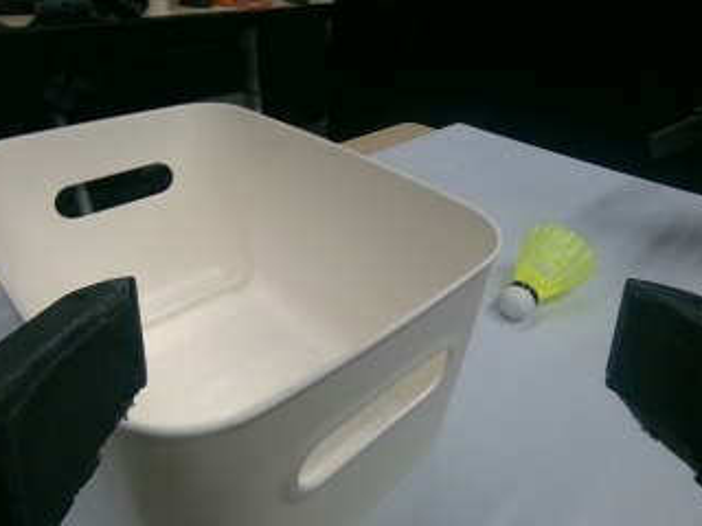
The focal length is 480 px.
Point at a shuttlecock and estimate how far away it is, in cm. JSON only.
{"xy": [553, 268], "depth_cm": 38.6}
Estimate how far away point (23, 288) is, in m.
0.301
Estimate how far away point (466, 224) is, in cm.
23.0
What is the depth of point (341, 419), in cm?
16.4
